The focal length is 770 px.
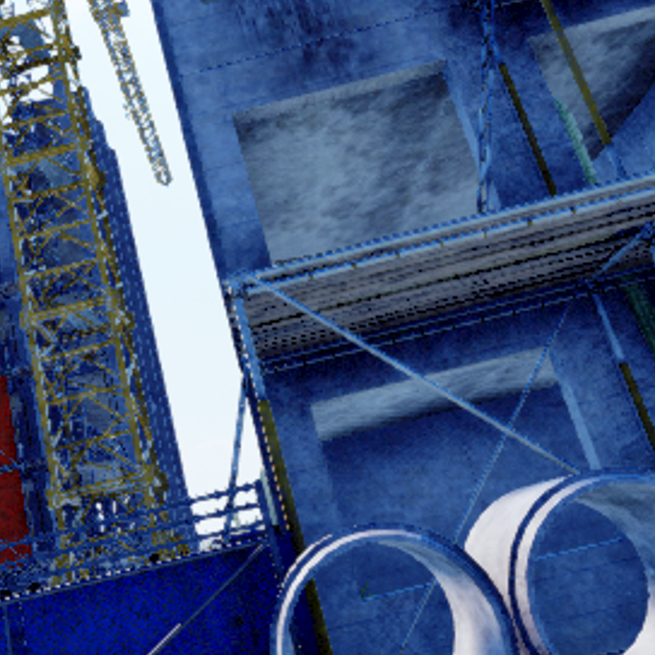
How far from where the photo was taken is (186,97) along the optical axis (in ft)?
33.2

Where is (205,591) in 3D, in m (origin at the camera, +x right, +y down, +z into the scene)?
(-0.89, 1.86, 5.41)

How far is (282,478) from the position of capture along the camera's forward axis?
564cm

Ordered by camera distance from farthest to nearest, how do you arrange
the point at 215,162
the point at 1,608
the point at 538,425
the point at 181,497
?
the point at 181,497 > the point at 538,425 > the point at 215,162 > the point at 1,608

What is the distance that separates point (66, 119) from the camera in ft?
120

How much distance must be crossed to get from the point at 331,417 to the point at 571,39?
7.08 metres

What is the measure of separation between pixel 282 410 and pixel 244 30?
5.28 m

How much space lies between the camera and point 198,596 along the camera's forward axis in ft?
17.7

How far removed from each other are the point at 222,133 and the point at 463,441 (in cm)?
964

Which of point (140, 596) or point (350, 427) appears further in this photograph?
point (350, 427)

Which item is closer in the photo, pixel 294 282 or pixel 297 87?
pixel 294 282

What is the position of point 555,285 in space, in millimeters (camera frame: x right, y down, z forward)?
(2601, -514, 9635)

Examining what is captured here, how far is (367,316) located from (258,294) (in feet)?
6.50

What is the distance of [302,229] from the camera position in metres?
15.9

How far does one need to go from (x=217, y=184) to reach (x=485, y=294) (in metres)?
3.59

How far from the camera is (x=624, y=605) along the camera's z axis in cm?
870

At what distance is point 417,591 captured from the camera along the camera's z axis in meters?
8.61

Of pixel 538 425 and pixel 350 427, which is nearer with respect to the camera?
pixel 350 427

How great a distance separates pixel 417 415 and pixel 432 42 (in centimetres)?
835

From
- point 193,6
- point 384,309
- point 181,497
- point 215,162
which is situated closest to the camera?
point 384,309

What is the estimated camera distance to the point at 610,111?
1471 cm

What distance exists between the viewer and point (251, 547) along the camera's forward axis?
217 inches

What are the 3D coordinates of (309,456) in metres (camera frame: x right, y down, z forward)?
(-0.27, 1.47, 8.94)
